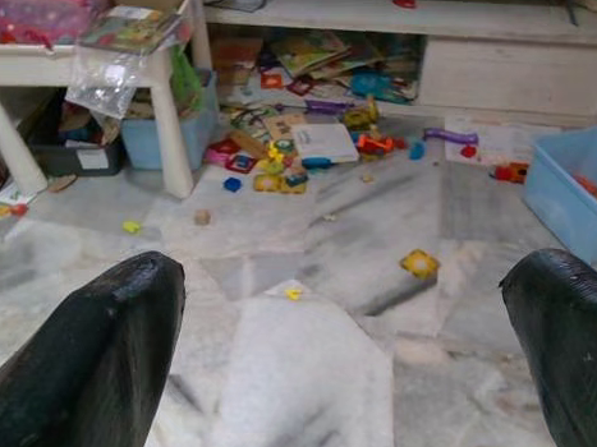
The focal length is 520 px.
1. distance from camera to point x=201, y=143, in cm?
143.7 centimeters
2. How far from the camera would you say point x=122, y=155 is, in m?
1.445 meters
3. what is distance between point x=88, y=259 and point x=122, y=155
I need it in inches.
14.2 inches
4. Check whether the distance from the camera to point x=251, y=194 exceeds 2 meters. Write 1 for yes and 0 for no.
0
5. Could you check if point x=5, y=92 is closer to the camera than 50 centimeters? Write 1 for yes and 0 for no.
0
